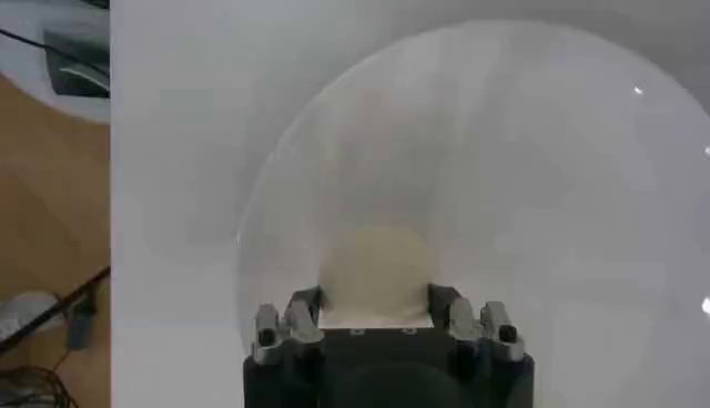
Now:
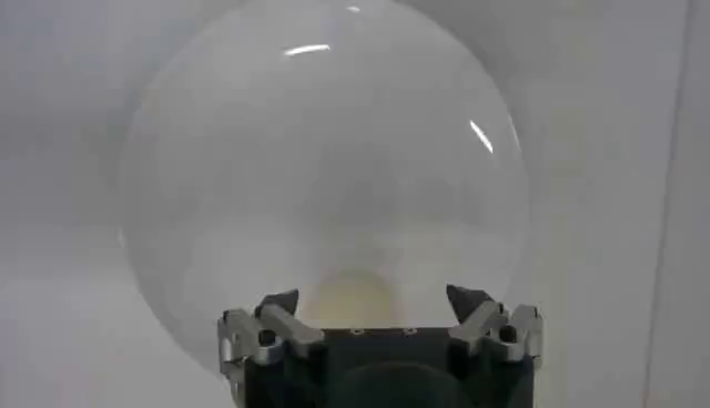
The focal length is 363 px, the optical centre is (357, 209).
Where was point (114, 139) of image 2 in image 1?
[233, 190]
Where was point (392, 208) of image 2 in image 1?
[546, 295]
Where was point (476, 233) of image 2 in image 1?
[659, 337]
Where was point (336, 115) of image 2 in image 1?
[490, 177]
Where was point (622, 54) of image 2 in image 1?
out of view
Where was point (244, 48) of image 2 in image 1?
[387, 94]
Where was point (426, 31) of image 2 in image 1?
[636, 73]
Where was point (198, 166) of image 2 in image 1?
[319, 230]
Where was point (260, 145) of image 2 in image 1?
[392, 209]
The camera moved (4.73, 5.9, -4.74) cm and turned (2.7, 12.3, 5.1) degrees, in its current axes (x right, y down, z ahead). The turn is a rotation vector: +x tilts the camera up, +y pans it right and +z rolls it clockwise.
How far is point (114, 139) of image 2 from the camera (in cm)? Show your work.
In image 1: (233, 190)
Lens distortion: small
Corrected for the turn = (233, 190) rotated by (-2.7, -12.3, -5.1) degrees = (137, 222)
Parallax in y = 222 − 139 = 83 px
Pixels from centre = 222 − 209 = 13 px
Depth = (focal length × move down − pixels from centre × move ahead) ÷ parallax = (363 × 5.9 − 13 × (-4.74)) ÷ 83 = (2141.7 − (-61.62)) ÷ 83 = 2203.32 ÷ 83 = 26.5 cm
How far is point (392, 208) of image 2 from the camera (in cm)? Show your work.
In image 1: (546, 295)
Lens distortion: small
Corrected for the turn = (546, 295) rotated by (-2.7, -12.3, -5.1) degrees = (464, 293)
Parallax in y = 293 − 208 = 85 px
Pixels from centre = 293 − 209 = 84 px
Depth = (focal length × move down − pixels from centre × move ahead) ÷ parallax = (363 × 5.9 − 84 × (-4.74)) ÷ 85 = (2141.7 − (-398.16)) ÷ 85 = 2539.86 ÷ 85 = 29.9 cm
